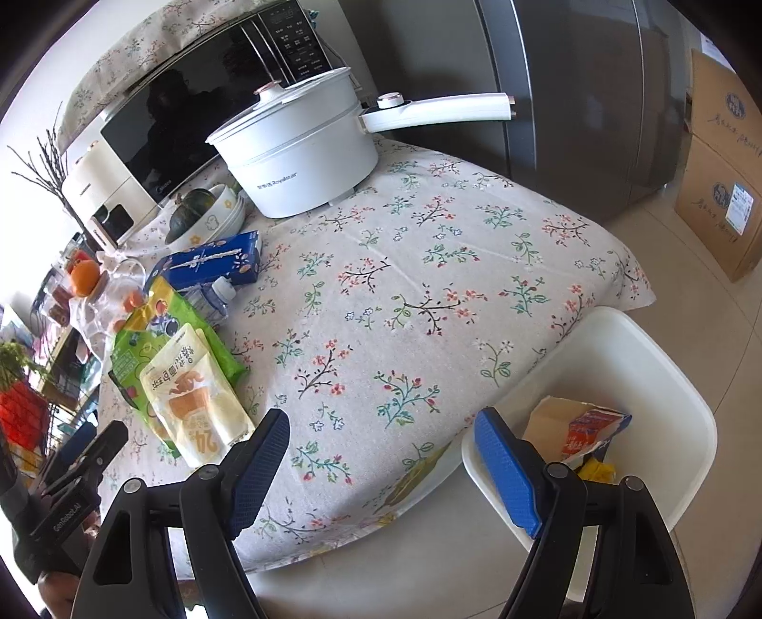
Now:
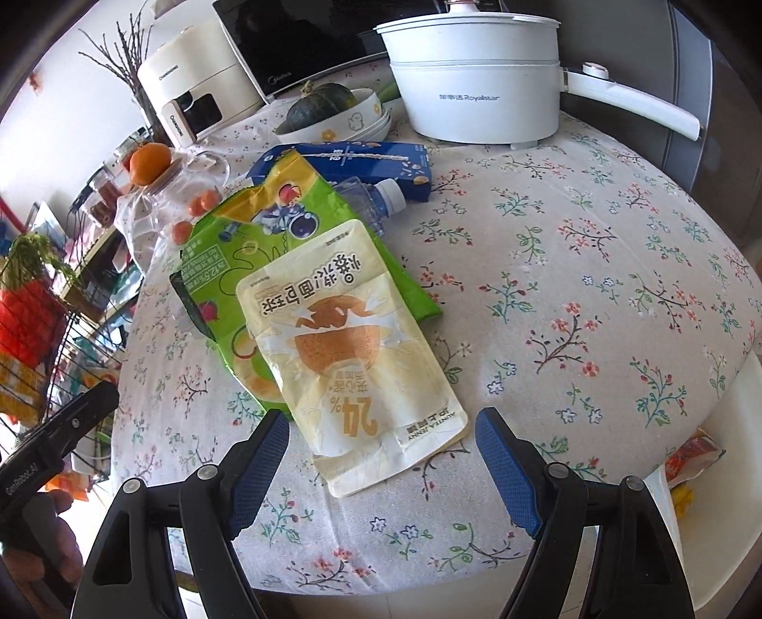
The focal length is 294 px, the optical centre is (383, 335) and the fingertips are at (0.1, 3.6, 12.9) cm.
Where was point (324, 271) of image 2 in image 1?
[178, 358]
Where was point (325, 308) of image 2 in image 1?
[183, 381]
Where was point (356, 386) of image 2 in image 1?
[203, 424]
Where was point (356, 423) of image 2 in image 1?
[204, 445]
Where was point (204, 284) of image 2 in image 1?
[127, 375]
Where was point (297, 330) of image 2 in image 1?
[170, 396]
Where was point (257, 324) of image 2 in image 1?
[151, 396]
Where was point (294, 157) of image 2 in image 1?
[159, 280]
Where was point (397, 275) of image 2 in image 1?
[218, 351]
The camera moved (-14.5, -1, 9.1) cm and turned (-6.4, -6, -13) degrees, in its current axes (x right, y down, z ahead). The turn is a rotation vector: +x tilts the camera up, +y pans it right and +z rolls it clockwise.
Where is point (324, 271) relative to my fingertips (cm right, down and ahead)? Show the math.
Same point in image 1: (178, 358)
Lens distortion: too large to triangulate
Depth by eye ~ 17.7 cm
Right of the camera ~ -3.7 cm
Down from the camera ~ -4.0 cm
Offset = (right, down, depth) - fingertips = (-3.7, -4.0, 17.7) - (0.1, 3.6, 12.9) = (-3.8, -7.6, 4.8) cm
Would closing now pinch that exact spot? no
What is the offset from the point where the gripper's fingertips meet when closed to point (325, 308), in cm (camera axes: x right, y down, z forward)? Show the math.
Same point in image 1: (183, 381)
Lens distortion: too large to triangulate
Depth by eye ~ 17.7 cm
Right of the camera = (x - centre x) * depth / focal length = (325 - 383) * 17.7 / 294 = -3.5 cm
Down from the camera = (y - centre y) * depth / focal length = (308 - 335) * 17.7 / 294 = -1.6 cm
Offset = (right, down, depth) - fingertips = (-3.5, -1.6, 17.7) - (0.1, 3.6, 12.9) = (-3.6, -5.2, 4.8) cm
Would closing now pinch that exact spot? no
